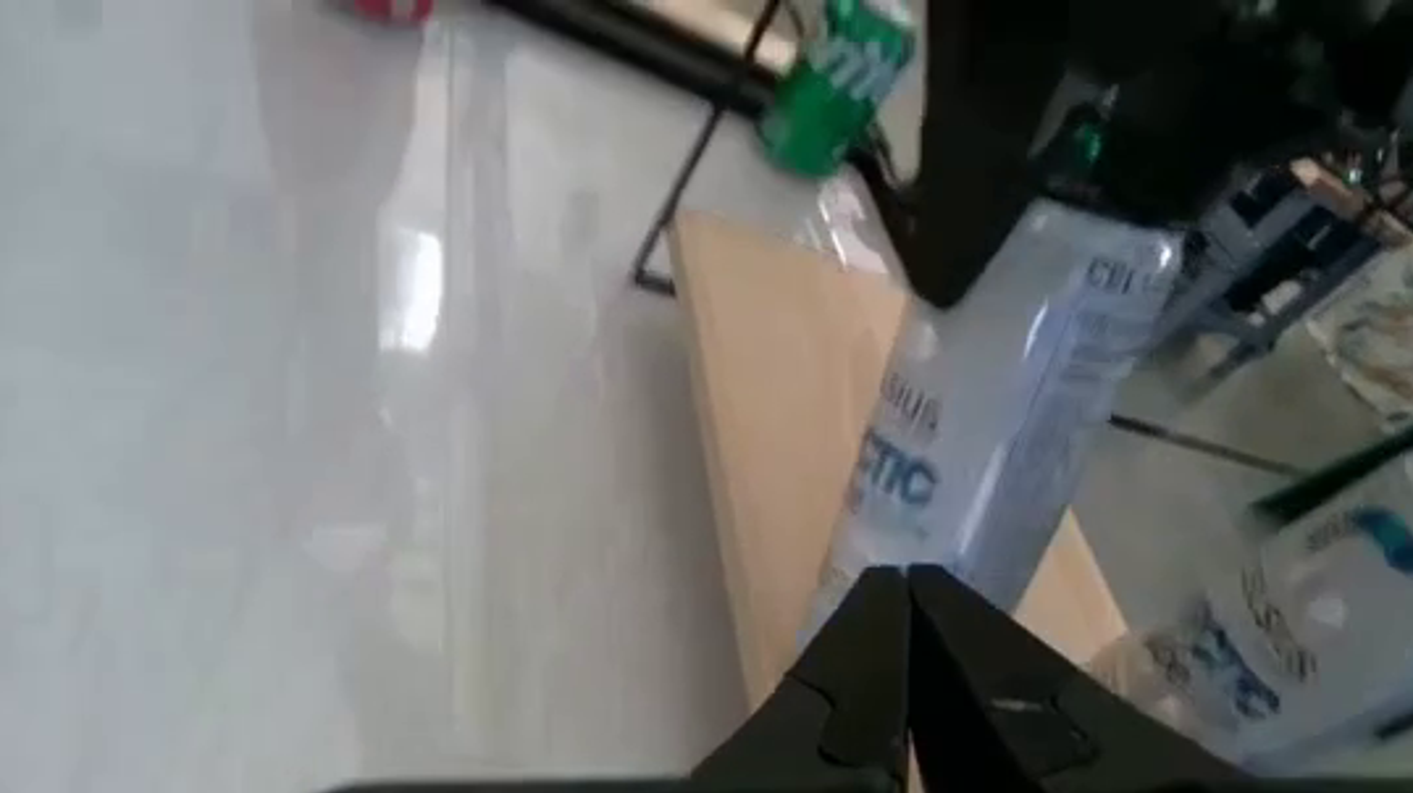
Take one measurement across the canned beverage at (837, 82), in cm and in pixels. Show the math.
True size: about 5.8 cm
Endpoints: (799, 61), (877, 105)
Size in the image = sqrt((877 - 799)^2 + (105 - 61)^2) = 90 px
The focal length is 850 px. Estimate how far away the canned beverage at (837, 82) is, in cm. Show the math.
Distance from the camera = focal length * true size / size in the image = 850 * 5.8 / 90 = 54.8 cm
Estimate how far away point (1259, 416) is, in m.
3.47
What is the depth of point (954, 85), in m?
0.18
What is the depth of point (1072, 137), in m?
0.17
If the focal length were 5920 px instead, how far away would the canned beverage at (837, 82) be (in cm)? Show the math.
Distance from the camera = focal length * true size / size in the image = 5920 * 5.8 / 90 = 381.5 cm
